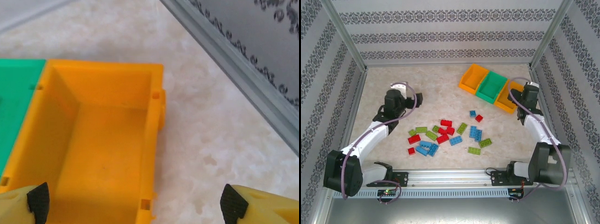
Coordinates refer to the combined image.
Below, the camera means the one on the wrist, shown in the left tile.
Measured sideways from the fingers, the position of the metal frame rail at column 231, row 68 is 14 cm right.
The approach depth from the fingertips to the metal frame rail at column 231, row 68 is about 22 cm.
